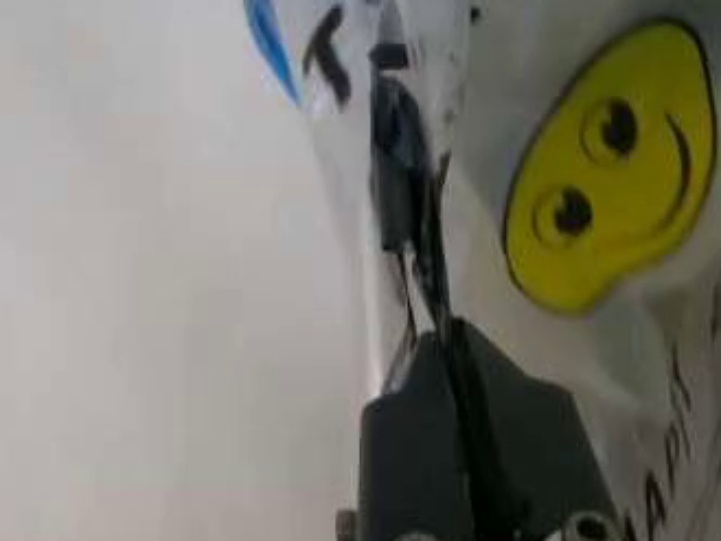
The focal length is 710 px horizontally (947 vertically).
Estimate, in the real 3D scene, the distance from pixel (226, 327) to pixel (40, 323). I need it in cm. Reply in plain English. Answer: Straight-line distance, pixel (226, 327) to pixel (40, 323): 20.0 centimetres.
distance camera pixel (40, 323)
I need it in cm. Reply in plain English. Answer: From where the picture was taken, pixel (40, 323) is about 62.6 centimetres away.
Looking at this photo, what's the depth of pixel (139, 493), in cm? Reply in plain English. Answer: Looking through the camera, pixel (139, 493) is about 66.0 centimetres away.
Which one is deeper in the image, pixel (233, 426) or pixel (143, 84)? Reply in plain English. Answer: Given pixel (143, 84) and pixel (233, 426), the farther one from the lens is pixel (233, 426).
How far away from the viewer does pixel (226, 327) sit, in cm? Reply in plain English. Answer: The distance from the camera to pixel (226, 327) is 53.7 centimetres.
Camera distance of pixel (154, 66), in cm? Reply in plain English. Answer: The distance from the camera to pixel (154, 66) comes out to 48.0 centimetres.
